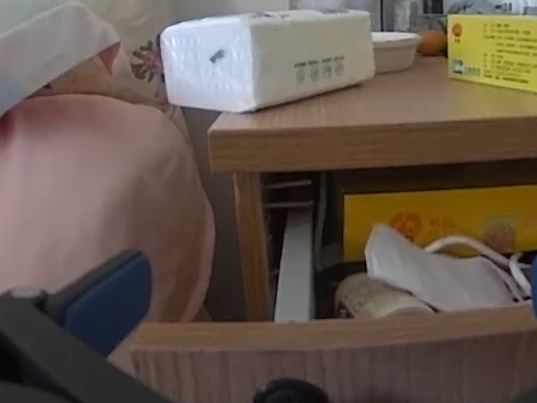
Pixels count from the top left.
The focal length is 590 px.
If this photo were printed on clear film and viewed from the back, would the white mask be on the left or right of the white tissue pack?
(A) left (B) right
A
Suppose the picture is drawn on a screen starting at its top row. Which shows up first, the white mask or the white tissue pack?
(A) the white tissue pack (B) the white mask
A
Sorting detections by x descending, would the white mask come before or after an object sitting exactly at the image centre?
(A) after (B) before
B
